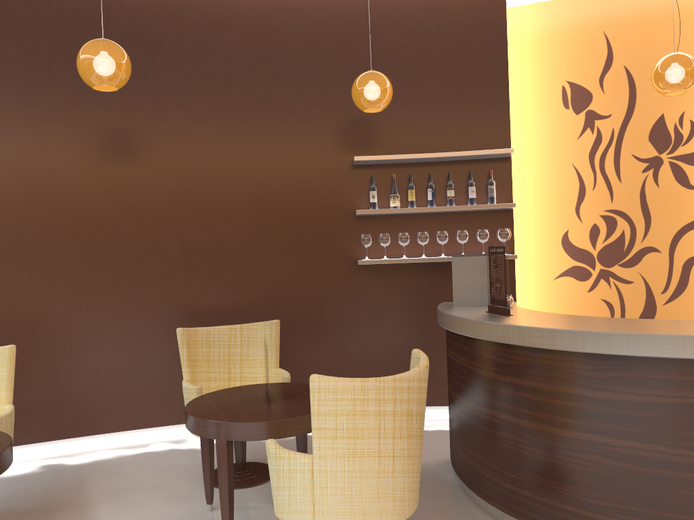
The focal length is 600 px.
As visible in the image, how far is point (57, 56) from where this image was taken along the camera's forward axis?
470cm

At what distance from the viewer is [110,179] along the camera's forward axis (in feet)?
15.9

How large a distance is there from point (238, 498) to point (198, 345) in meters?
1.09

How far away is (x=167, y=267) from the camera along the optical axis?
4978 mm

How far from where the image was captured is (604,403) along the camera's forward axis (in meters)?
2.70

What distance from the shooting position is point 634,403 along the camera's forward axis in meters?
2.63

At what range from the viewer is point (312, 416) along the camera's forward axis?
2376mm

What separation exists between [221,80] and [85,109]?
1111 mm

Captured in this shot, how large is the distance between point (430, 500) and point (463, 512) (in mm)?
243

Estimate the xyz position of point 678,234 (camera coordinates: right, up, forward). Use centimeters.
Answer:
(296, 23, 538)

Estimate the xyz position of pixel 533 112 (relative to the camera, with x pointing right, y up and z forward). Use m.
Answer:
(1.80, 1.43, 5.80)

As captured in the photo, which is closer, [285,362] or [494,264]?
[494,264]

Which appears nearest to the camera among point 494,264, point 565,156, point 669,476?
point 669,476

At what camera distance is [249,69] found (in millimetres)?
5125

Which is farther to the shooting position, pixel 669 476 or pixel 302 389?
pixel 302 389

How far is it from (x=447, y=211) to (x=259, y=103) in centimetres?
186

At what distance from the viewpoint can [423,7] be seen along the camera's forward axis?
205 inches

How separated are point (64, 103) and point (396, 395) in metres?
3.77

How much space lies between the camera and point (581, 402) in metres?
2.77

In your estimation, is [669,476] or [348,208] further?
[348,208]

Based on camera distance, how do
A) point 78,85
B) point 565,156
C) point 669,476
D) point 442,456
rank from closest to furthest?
point 669,476
point 442,456
point 78,85
point 565,156

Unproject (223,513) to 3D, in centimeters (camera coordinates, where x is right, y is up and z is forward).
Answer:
(-62, -127, 300)

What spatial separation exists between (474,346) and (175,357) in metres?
2.72
